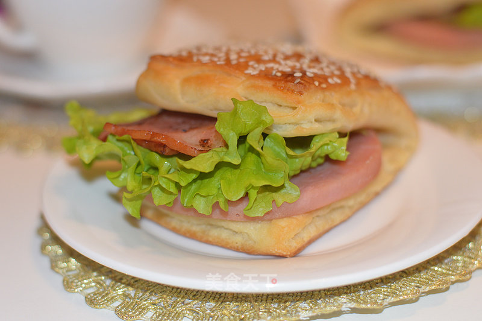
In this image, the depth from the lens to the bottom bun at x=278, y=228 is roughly 27.9 cm.
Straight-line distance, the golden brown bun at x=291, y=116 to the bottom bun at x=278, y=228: 4.2 cm.
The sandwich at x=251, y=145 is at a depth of 27.6 cm.
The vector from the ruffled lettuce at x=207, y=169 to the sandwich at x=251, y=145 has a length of 1.9 cm.
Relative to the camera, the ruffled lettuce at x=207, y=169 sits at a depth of 27.2 cm.
